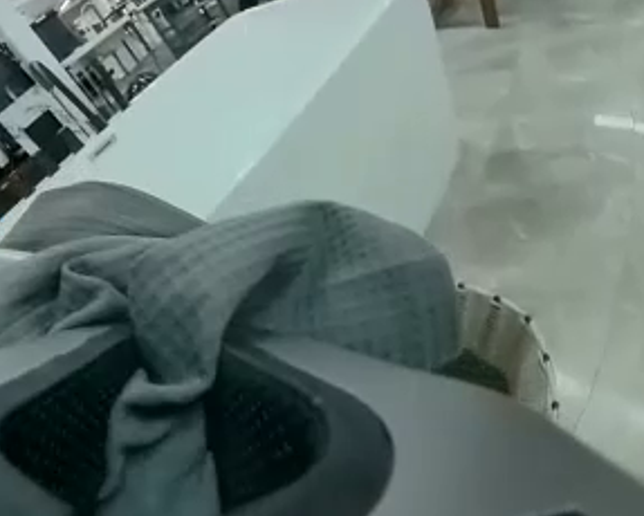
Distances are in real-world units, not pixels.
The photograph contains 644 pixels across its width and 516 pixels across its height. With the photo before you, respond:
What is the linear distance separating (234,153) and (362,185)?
26.0cm

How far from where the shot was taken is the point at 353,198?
613mm

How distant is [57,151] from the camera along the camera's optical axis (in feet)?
6.253

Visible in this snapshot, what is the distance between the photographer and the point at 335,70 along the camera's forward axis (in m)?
0.479

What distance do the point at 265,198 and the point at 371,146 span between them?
265 millimetres

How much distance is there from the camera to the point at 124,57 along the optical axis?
2407mm

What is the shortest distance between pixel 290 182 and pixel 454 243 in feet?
1.887

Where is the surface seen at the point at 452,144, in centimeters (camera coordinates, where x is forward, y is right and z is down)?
(97.2, 37.9, -29.4)

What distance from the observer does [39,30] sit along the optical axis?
1830 millimetres

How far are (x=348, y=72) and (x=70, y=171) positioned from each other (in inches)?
30.00

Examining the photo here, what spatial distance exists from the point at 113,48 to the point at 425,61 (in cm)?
283.3

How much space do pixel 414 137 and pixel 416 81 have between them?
0.120m

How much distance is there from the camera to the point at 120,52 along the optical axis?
2328 mm

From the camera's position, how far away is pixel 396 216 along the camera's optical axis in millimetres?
774

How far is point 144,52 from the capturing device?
2.603m

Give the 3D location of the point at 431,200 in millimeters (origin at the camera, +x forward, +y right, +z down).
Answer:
(927, 288, -137)

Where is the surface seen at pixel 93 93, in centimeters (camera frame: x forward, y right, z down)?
(232.7, -201.8, -146.8)

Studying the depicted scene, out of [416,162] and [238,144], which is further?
[416,162]

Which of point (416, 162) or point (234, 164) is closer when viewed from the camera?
point (234, 164)

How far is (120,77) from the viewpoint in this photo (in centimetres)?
252.9
